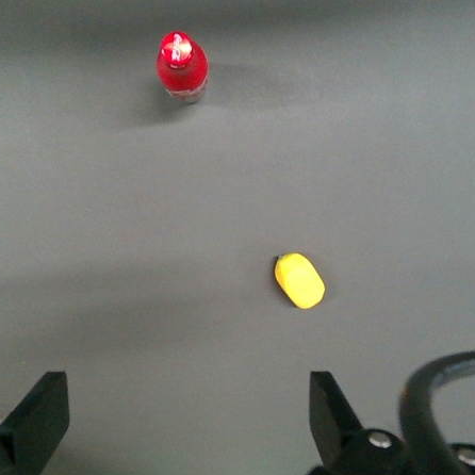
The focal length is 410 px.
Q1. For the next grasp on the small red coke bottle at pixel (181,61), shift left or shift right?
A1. left

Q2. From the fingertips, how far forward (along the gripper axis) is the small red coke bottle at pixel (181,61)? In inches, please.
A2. 9.1

